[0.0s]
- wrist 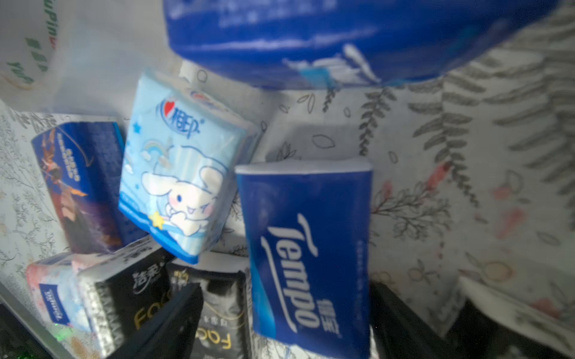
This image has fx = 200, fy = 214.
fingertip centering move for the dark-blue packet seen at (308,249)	Right by 0.8cm and up by 3.5cm.
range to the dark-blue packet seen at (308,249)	7.1cm.
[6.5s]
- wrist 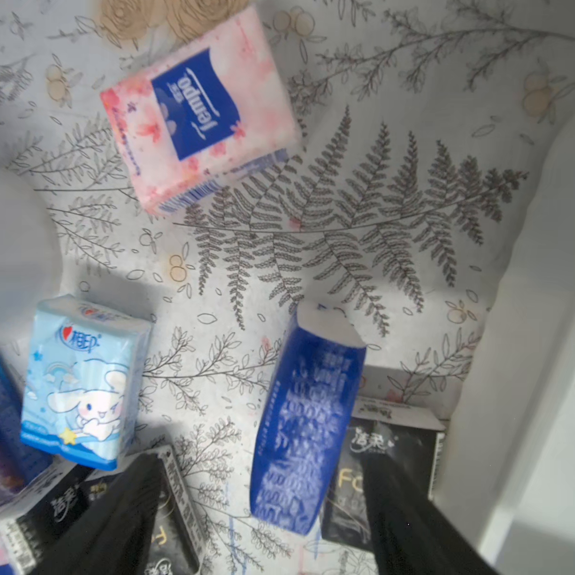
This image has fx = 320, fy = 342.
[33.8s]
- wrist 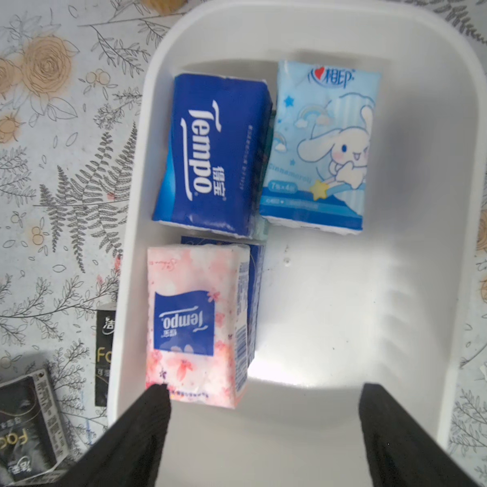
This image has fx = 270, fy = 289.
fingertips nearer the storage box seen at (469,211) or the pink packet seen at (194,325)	The pink packet.
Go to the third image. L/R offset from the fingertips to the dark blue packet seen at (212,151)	Left by 2.7cm.
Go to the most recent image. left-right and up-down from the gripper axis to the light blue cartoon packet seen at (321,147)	Right by 2.6cm and up by 6.8cm.
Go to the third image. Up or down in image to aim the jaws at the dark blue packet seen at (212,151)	Up.
